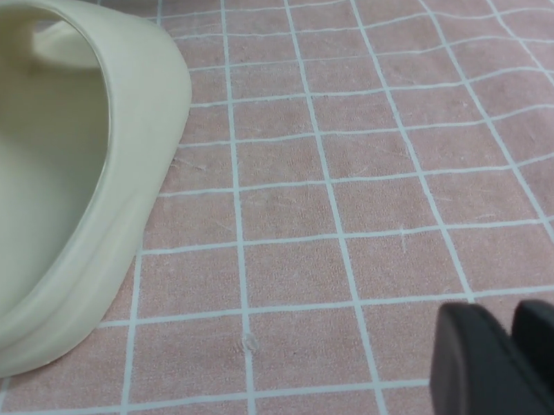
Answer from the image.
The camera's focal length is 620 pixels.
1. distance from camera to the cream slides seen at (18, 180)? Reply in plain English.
From the lens, the cream slides seen at (18, 180) is about 31 cm away.
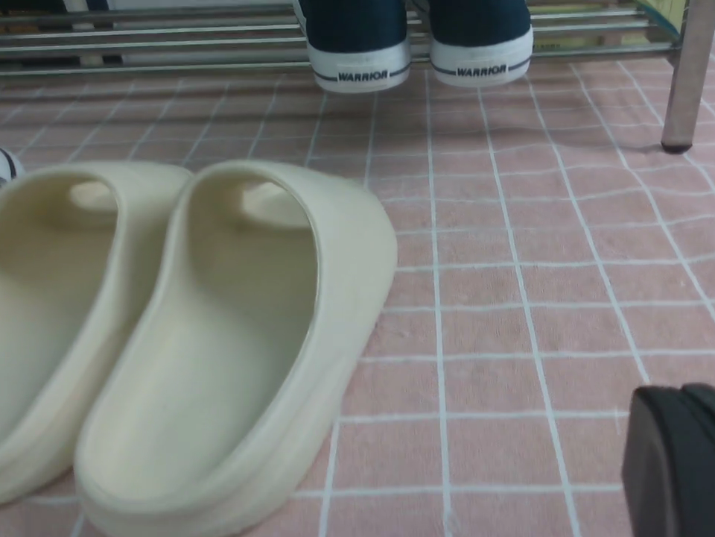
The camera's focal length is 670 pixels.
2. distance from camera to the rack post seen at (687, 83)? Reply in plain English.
From the lens, the rack post seen at (687, 83) is about 47 cm away.
